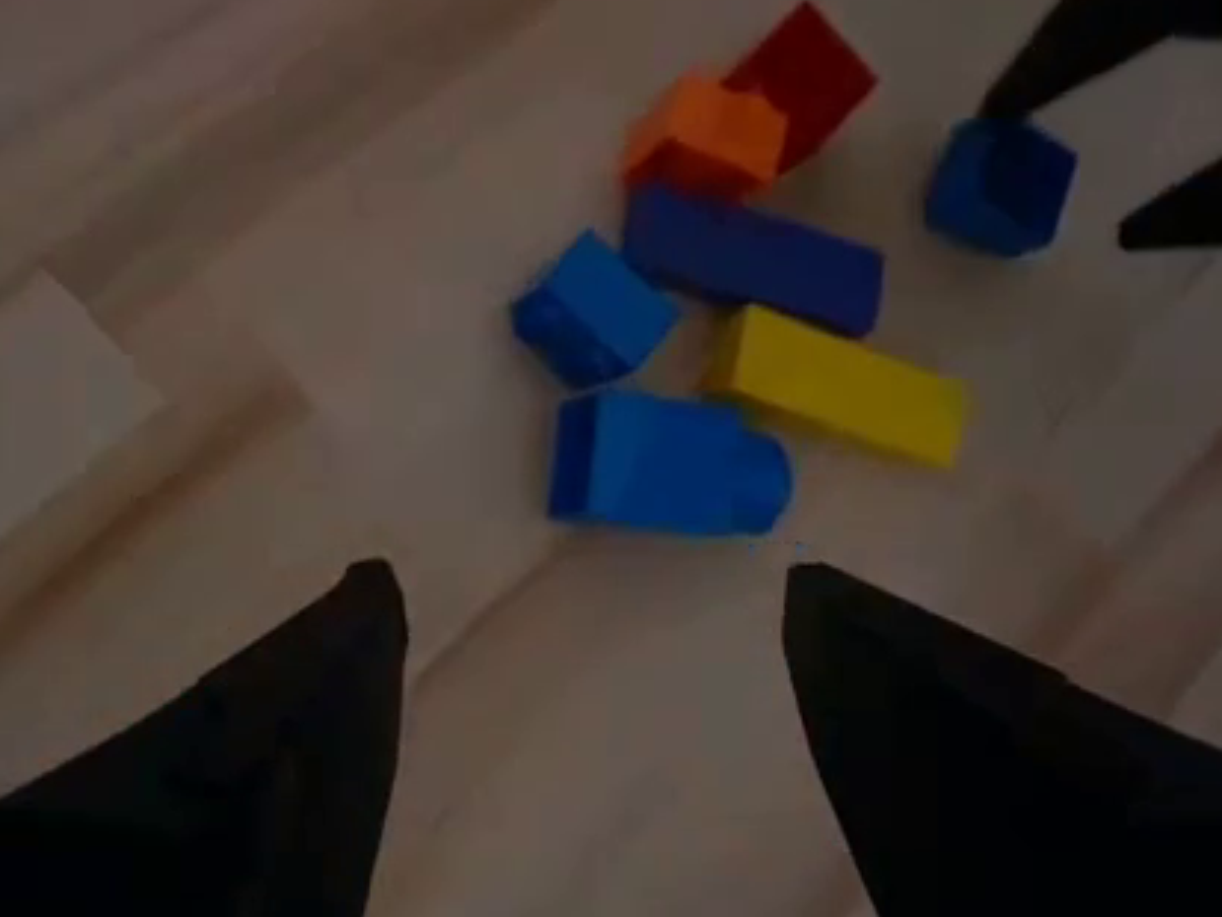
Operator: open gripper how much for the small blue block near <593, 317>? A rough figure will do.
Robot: 0.03 meters
